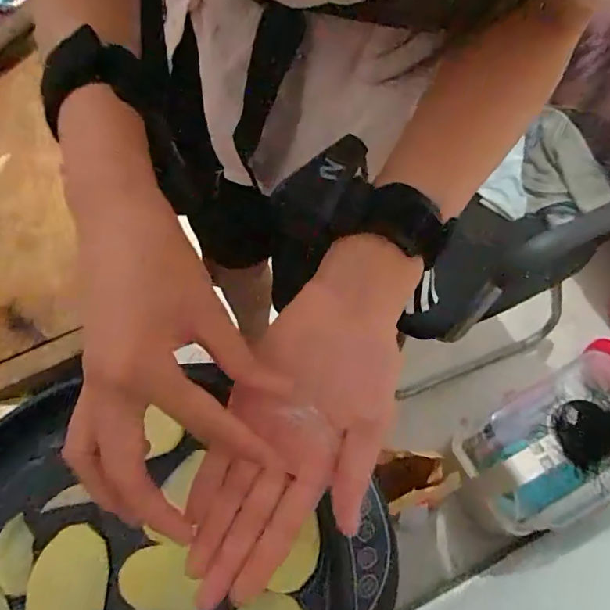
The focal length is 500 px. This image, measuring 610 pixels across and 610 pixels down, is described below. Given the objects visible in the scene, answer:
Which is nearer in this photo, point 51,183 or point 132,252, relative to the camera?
point 132,252

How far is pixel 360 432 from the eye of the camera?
246mm

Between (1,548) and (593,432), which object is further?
(593,432)

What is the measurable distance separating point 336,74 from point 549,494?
0.83 meters

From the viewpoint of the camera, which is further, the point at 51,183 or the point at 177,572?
the point at 51,183

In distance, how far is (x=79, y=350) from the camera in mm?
456

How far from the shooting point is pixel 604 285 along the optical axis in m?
1.31

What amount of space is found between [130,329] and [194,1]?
310 millimetres

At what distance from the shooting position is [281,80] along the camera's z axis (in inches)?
14.91

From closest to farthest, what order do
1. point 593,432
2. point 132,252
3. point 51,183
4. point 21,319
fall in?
1. point 132,252
2. point 21,319
3. point 51,183
4. point 593,432

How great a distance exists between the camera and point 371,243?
0.28m

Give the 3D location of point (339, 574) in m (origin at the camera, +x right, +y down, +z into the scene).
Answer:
(0.025, 0.199, 0.365)

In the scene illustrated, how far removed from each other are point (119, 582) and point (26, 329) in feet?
0.82

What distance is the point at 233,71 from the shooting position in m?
0.40

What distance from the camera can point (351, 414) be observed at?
0.808ft

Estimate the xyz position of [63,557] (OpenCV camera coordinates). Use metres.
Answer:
(-0.184, 0.192, 0.370)

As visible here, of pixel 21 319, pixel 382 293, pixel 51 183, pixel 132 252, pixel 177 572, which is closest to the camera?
pixel 132 252

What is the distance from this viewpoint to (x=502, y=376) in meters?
1.31

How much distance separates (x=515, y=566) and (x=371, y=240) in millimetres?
953

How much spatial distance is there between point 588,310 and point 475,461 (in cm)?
58.2

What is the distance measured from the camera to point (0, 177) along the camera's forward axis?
557 mm

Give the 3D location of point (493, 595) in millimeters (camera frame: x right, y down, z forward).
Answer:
(367, 567, 974)

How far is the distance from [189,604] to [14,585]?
13.7cm
